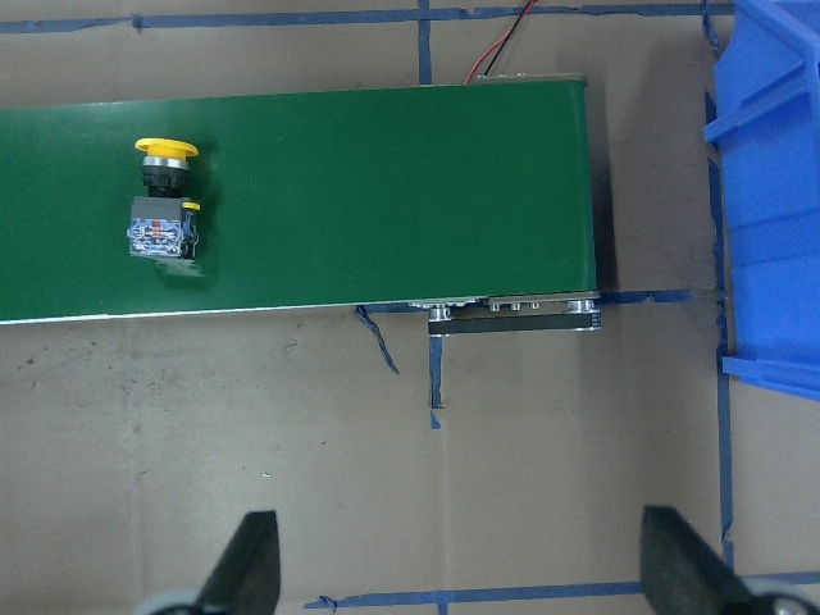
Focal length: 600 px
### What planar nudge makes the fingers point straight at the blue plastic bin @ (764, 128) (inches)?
9.3 in right and 6.1 in up should do it.

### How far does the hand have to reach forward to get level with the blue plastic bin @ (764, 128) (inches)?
11.1 in ahead.

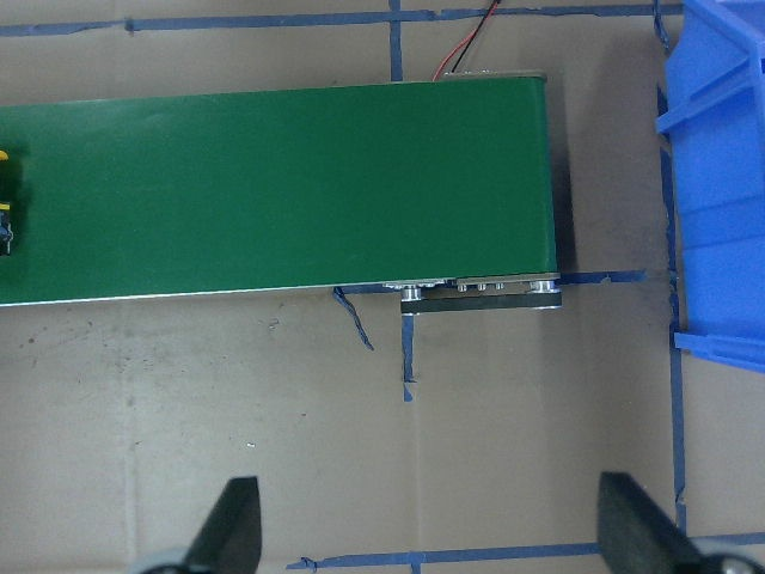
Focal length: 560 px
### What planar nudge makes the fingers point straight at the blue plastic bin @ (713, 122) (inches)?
9.4 in right and 6.0 in up should do it.

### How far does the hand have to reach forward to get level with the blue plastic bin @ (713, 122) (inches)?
11.1 in ahead.

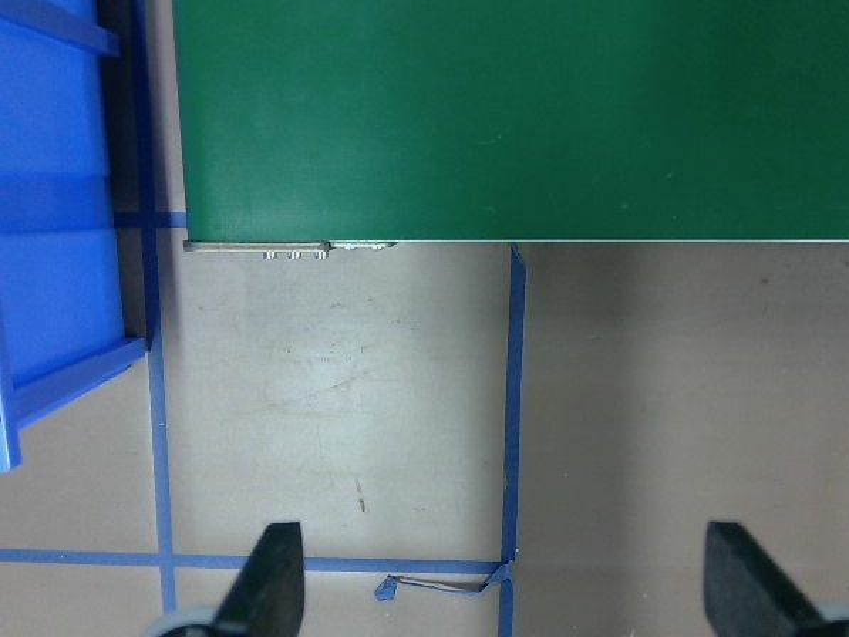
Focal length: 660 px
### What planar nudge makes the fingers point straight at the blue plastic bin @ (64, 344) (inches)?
9.2 in left and 0.3 in up should do it.

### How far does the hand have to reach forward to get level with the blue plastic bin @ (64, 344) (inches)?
8.1 in ahead.

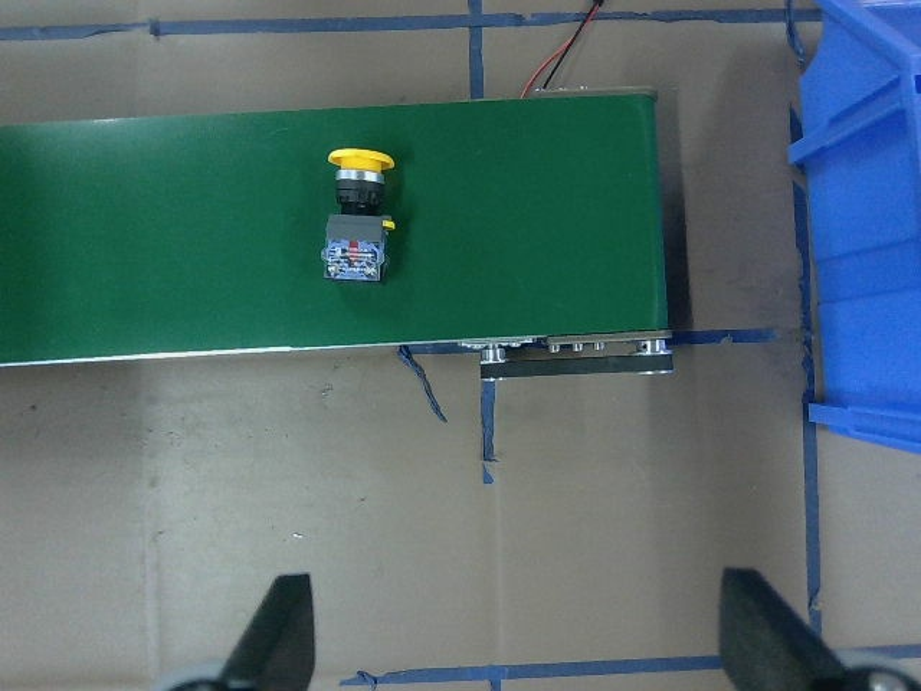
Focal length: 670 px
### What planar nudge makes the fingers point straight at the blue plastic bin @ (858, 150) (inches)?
9.3 in right and 6.0 in up should do it.

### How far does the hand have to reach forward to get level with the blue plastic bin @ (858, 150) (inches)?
11.1 in ahead.

